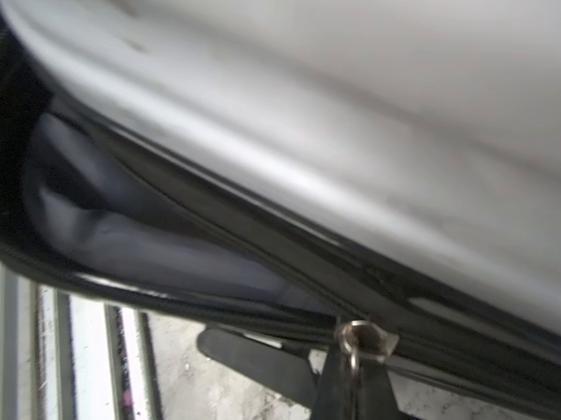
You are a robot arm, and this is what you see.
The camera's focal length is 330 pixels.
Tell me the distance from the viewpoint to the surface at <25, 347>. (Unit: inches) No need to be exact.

10 in.

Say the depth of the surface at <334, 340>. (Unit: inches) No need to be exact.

3 in.

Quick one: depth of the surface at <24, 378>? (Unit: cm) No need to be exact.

24 cm.

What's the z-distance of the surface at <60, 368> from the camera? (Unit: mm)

242 mm.

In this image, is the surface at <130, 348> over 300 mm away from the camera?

Nope.

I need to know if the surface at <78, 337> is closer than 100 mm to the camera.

Nope.

